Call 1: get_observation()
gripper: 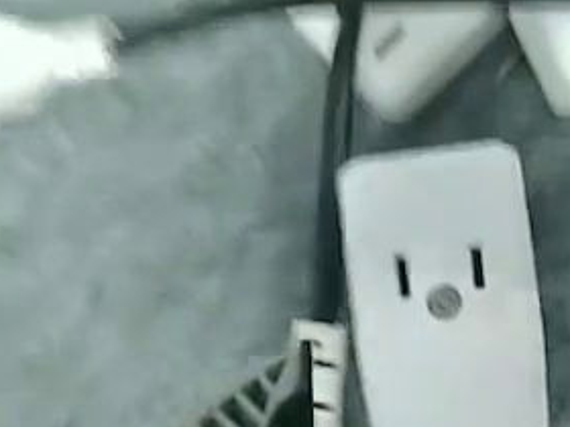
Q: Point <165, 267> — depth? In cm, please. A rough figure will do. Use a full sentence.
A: The camera sees point <165, 267> at a depth of 19 cm.
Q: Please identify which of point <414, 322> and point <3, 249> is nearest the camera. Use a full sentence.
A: Point <414, 322> and point <3, 249> differ in depth, and the closer of them is point <414, 322>.
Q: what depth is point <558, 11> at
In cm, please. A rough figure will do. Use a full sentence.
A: The range from the camera to point <558, 11> is 14 cm.
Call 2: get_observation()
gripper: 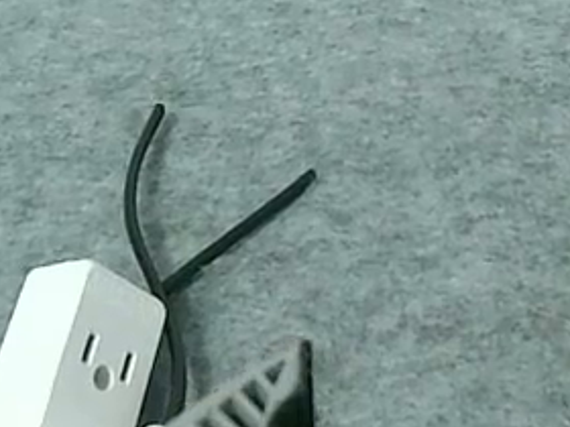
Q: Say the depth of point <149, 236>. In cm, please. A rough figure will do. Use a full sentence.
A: From the look of it, point <149, 236> is 28 cm from the camera.
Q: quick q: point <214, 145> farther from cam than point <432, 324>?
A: yes
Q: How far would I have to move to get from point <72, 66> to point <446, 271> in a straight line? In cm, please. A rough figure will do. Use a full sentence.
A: The distance of point <72, 66> from point <446, 271> is about 16 cm.
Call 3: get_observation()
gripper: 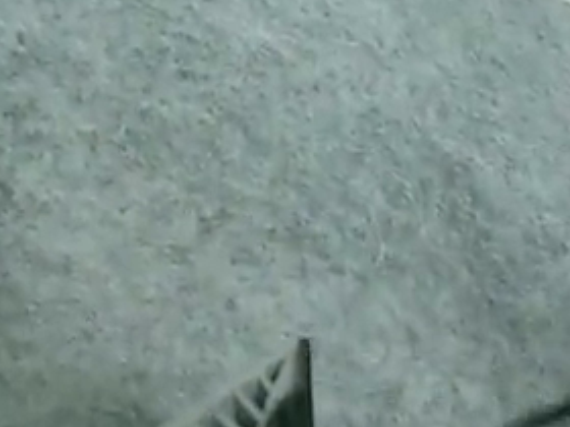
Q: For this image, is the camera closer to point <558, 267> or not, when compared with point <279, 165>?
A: no
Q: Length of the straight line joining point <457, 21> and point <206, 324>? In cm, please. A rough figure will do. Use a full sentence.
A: The segment joining point <457, 21> and point <206, 324> has a length of 23 cm.
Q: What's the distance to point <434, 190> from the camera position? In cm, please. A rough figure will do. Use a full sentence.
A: Point <434, 190> appears at a camera distance of 33 cm.
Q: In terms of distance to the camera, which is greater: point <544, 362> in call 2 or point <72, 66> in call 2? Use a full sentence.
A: Of the two, point <544, 362> in call 2 and point <72, 66> in call 2, the farther is point <72, 66> in call 2.
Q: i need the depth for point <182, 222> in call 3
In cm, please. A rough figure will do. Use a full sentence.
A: The photo places point <182, 222> in call 3 at a depth of 25 cm.
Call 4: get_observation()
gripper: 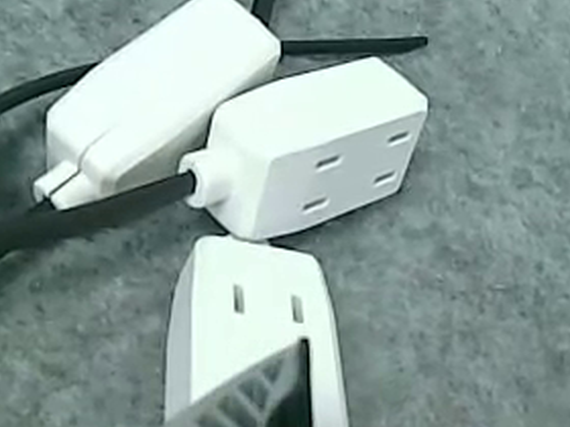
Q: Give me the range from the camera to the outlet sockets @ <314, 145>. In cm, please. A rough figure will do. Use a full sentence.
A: From the viewpoint of this photo, the outlet sockets @ <314, 145> are 18 cm away.
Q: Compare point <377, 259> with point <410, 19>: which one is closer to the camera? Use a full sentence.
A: For point <377, 259> versus point <410, 19>, closer to the camera is point <377, 259>.
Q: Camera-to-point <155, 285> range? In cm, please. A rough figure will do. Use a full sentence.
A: The camera depth at point <155, 285> is 19 cm.
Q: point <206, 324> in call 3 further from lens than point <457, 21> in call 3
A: no
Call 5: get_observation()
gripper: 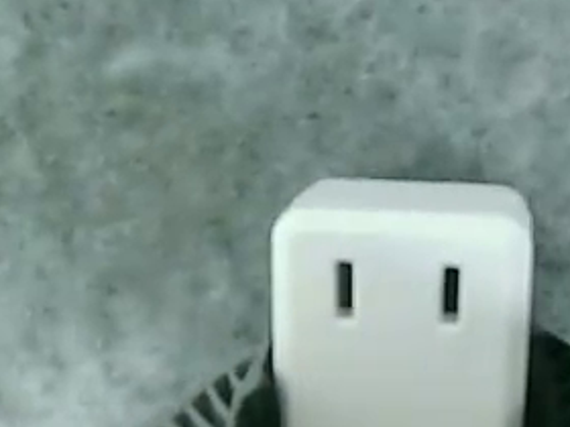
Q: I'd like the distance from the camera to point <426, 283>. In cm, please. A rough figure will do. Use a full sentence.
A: The photo places point <426, 283> at a depth of 10 cm.
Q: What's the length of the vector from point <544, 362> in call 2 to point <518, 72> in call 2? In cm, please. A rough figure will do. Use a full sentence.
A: From point <544, 362> in call 2 to point <518, 72> in call 2 it is 12 cm.
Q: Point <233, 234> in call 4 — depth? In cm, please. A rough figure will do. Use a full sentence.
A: In camera coordinates, point <233, 234> in call 4 has a depth of 20 cm.
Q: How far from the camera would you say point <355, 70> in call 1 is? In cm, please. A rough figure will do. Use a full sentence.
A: Along the camera's viewing axis, point <355, 70> in call 1 is 17 cm out.
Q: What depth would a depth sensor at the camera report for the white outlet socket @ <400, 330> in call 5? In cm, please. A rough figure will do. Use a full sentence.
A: The distance between the lens and the white outlet socket @ <400, 330> in call 5 is 11 cm.
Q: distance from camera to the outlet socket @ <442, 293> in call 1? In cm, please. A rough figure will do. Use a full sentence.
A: Measured from the camera, the outlet socket @ <442, 293> in call 1 is 15 cm away.
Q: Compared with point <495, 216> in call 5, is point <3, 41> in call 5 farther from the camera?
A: yes
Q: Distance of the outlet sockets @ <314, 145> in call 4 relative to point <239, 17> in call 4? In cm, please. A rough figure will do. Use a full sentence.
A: The straight-line distance between point <239, 17> in call 4 and the outlet sockets @ <314, 145> in call 4 is 3 cm.
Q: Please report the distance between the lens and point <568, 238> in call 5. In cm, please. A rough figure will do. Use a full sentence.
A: Looking through the camera, point <568, 238> in call 5 is about 12 cm away.
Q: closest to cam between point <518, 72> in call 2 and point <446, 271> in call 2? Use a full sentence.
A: Weighing point <518, 72> in call 2 against point <446, 271> in call 2 for camera distance, the nearer is point <446, 271> in call 2.
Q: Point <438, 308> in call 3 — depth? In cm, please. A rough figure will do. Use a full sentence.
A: The estimated depth of point <438, 308> in call 3 from the camera is 30 cm.
